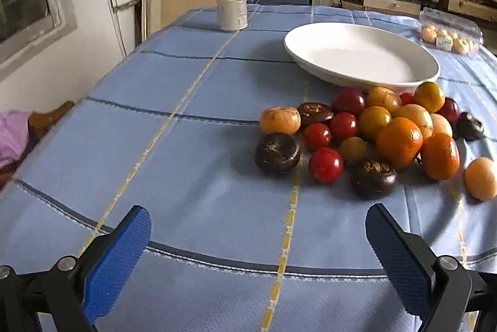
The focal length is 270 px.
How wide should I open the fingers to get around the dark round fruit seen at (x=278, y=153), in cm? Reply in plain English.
The real-world width of the dark round fruit seen at (x=278, y=153) is close to 4.0 cm.
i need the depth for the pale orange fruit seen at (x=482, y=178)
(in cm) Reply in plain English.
Along the camera's viewing axis, the pale orange fruit seen at (x=482, y=178) is 18.6 cm out.
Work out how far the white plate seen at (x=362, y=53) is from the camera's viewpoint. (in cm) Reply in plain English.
The white plate seen at (x=362, y=53) lies at roughly 43.6 cm from the camera.
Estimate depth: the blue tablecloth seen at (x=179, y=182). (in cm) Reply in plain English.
Measured from the camera, the blue tablecloth seen at (x=179, y=182) is 23.0 cm away.
